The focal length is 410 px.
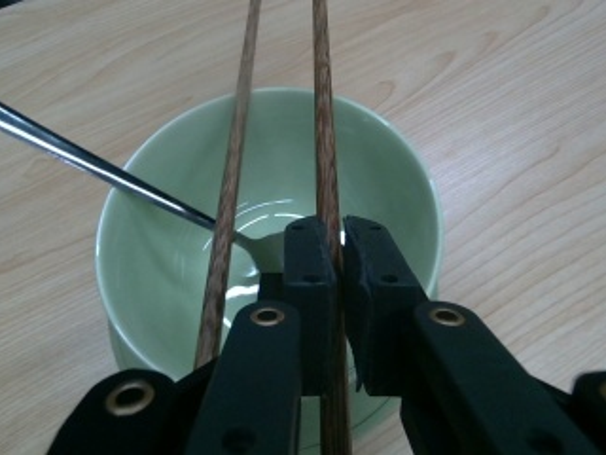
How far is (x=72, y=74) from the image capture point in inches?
10.99

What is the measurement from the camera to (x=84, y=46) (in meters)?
0.293

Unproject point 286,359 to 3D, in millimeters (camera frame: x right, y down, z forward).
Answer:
(-2, 20, 61)

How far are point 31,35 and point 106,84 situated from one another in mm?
91

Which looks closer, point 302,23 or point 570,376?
point 570,376

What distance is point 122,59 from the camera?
0.934 ft

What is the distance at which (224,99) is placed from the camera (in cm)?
16.7

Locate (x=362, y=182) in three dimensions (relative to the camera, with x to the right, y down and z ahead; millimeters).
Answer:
(26, -19, 180)

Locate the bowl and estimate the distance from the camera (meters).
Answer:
(175,236), 0.180 meters

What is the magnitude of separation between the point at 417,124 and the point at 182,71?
160 millimetres

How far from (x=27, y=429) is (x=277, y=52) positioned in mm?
257

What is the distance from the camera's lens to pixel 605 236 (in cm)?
21.0

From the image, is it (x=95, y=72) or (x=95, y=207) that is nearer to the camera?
(x=95, y=207)

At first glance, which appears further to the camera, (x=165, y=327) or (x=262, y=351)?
(x=165, y=327)

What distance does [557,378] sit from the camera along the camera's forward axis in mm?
180

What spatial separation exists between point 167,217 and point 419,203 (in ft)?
0.339

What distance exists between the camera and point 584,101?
25.1cm

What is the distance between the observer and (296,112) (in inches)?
6.87
